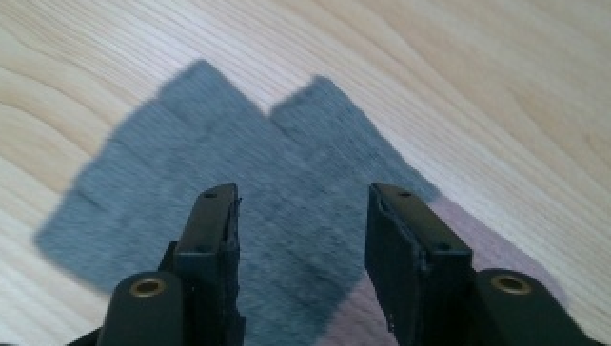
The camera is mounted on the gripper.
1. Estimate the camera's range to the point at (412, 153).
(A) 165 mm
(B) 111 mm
A
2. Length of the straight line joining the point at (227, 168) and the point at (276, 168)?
19 mm.
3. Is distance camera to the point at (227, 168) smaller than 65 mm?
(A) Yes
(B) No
B
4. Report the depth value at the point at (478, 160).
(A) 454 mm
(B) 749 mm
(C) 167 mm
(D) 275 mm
C
